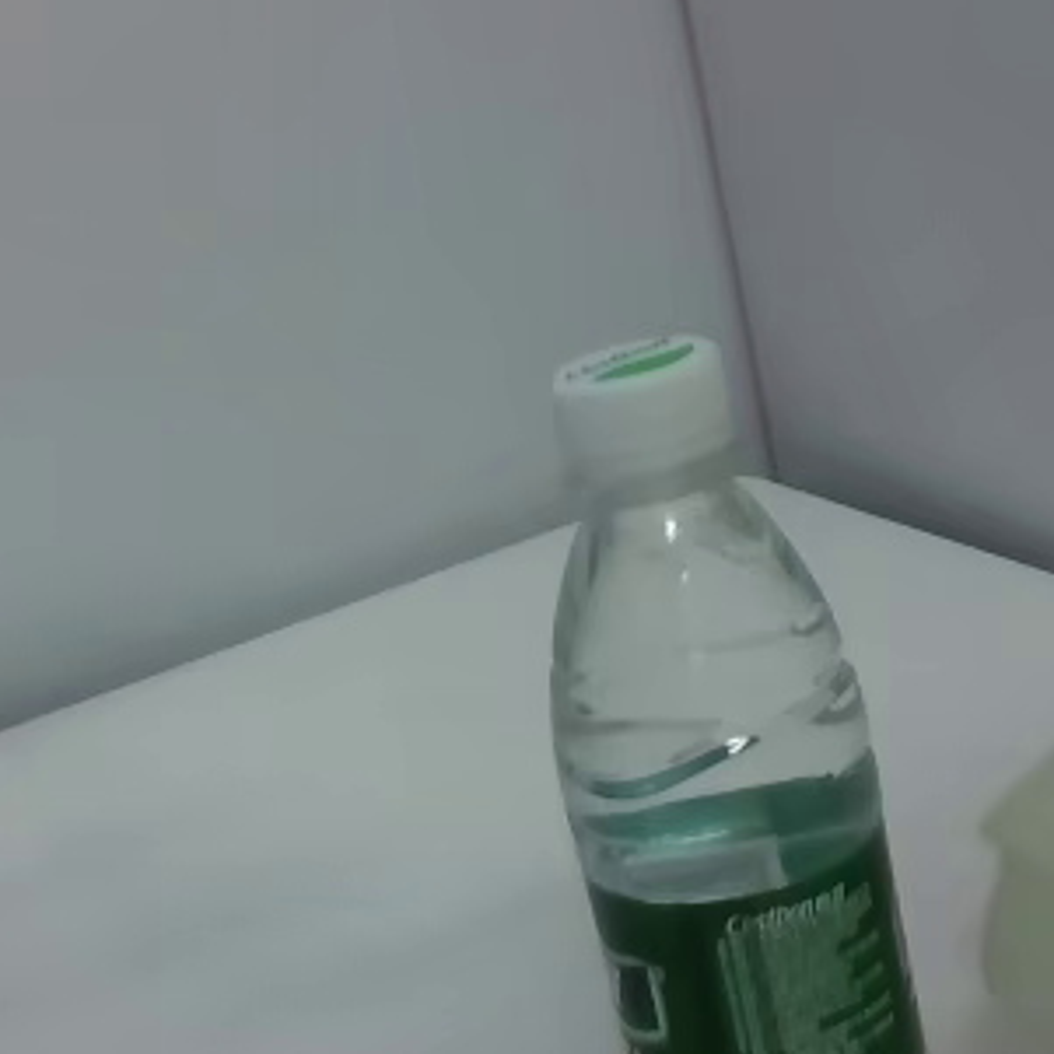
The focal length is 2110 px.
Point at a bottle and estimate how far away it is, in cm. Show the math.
Pixel: (723, 803)
Endpoints: (573, 828), (872, 772)
Size in pixels = √((872 − 573)² + (828 − 772)²) = 304 px
True size ≈ 5.6 cm
Depth = focal length × true size ÷ size in pixels = 2110 × 5.6 ÷ 304 = 38.9 cm
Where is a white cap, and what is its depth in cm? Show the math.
Pixel: (639, 407)
Endpoints: (557, 429), (727, 387)
Size in pixels = √((727 − 557)² + (429 − 387)²) = 175 px
True size ≈ 3.1 cm
Depth = focal length × true size ÷ size in pixels = 2110 × 3.1 ÷ 175 = 37.4 cm
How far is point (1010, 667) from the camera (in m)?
0.658
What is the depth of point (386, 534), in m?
0.880
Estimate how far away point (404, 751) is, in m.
0.707
